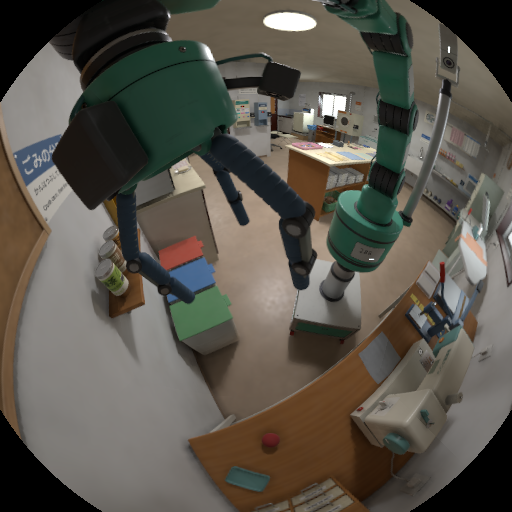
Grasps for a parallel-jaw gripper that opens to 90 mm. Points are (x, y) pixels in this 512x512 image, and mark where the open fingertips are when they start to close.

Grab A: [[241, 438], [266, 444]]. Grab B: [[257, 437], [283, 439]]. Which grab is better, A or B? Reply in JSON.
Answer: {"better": "B", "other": "finger_hits_object"}

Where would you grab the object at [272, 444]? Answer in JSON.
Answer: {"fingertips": [[259, 440], [282, 437]]}

